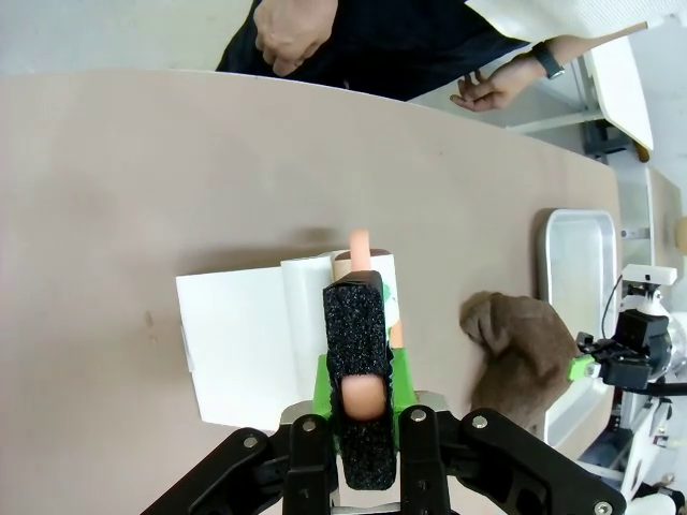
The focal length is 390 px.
(1) farther from camera: the white sheet at (242, 342) or the spot at (471, 330)?
Solution: spot at (471, 330)
(2) farther from camera: the spot at (667, 106) or the spot at (98, 134)?
Solution: spot at (667, 106)
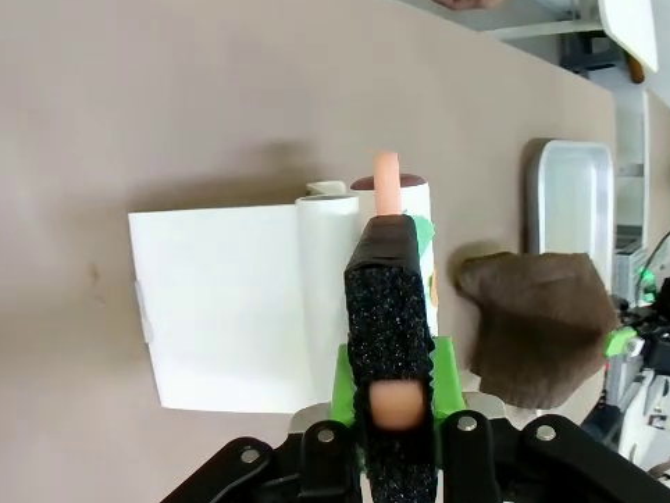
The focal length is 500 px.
(3) farther from camera: the stand at (221, 318) or the spot at (545, 393)?
Solution: spot at (545, 393)
(4) farther from camera: the spot at (371, 53) or the spot at (562, 217)?
Solution: spot at (562, 217)
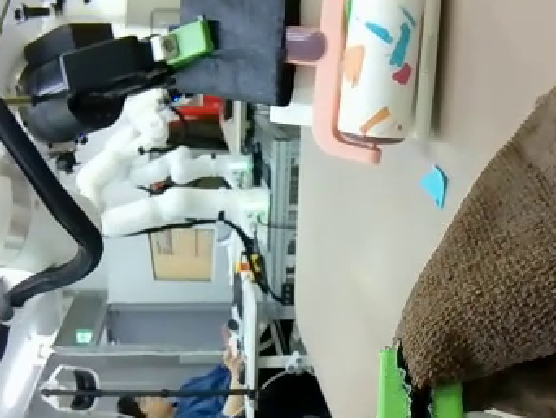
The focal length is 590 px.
(5) farther from camera: the spot at (226, 33) or the spot at (459, 34)?
Solution: spot at (226, 33)
(6) farther from camera: the spot at (127, 327) or the spot at (246, 269)?
Solution: spot at (127, 327)
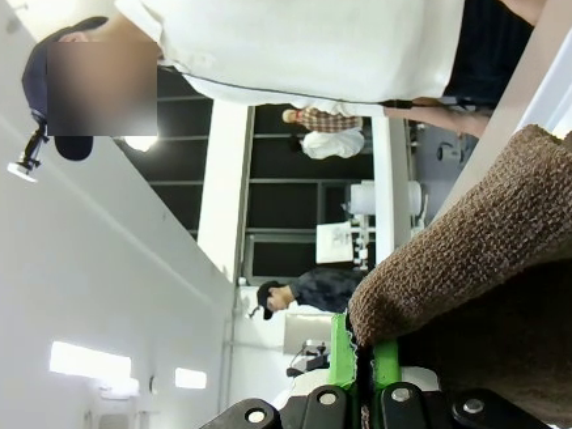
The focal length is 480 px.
(7) farther from camera: the brown cloth at (538, 281) or the spot at (204, 352)?
Solution: spot at (204, 352)
(8) farther from camera: the spot at (241, 383) or the spot at (553, 297)?
Solution: spot at (241, 383)
